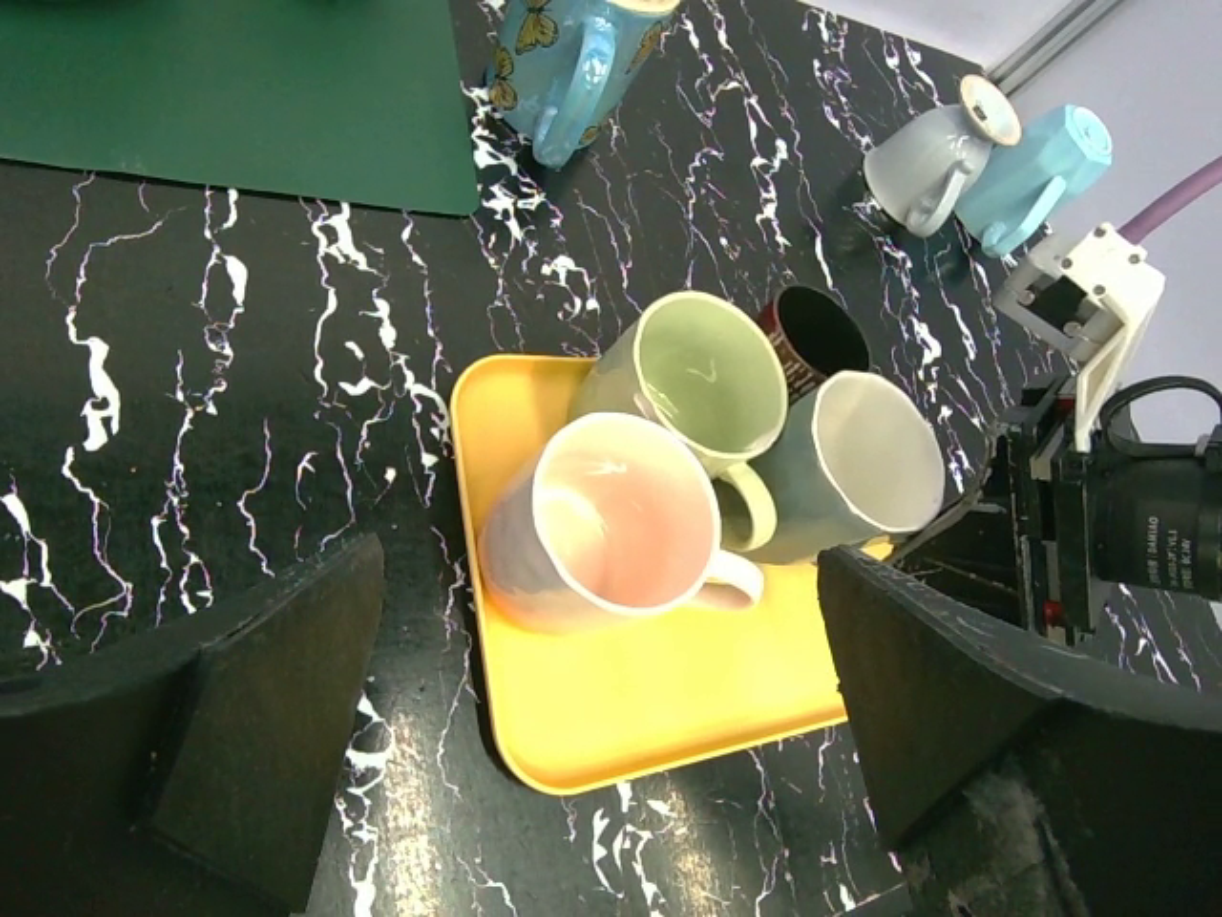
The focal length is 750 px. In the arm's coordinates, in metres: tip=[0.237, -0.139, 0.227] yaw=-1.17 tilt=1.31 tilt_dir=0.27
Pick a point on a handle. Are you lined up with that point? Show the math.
Handle: at (739, 476)
Going straight down, the gripper lands at: (389, 683)
Offset right in the image ≈ 0.137 m
Offset up in the image ≈ 0.096 m
Image right, in the arm's axes = (cos(yaw), sin(yaw)) = (cos(-1.17), sin(-1.17)) = (0.390, -0.921)
Image up, in the arm's axes = (-sin(yaw), cos(yaw)) = (0.921, 0.390)
Move = offset right · image right + offset up · image up = 0.137 · (0.390, -0.921) + 0.096 · (0.921, 0.390) = (0.142, -0.089) m
New position = tip + move = (0.237, -0.139) + (0.142, -0.089) = (0.379, -0.228) m
Distance to move = √(0.142² + (-0.089)²) = 0.168 m
Lined up (within 0.02 m)? 0.168 ≥ 0.02, so no
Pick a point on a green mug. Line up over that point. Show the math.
Green mug: at (697, 371)
Going straight down, the gripper lands at: (389, 683)
Offset right in the image ≈ 0.132 m
Offset up in the image ≈ 0.166 m
Image right, in the arm's axes = (cos(yaw), sin(yaw)) = (cos(-1.17), sin(-1.17)) = (0.390, -0.921)
Image up, in the arm's axes = (-sin(yaw), cos(yaw)) = (0.921, 0.390)
Move = offset right · image right + offset up · image up = 0.132 · (0.390, -0.921) + 0.166 · (0.921, 0.390) = (0.204, -0.057) m
New position = tip + move = (0.237, -0.139) + (0.204, -0.057) = (0.441, -0.196) m
Distance to move = √(0.204² + (-0.057)²) = 0.212 m
Lined up already (within 0.02 m)? 0.212 ≥ 0.02, so no
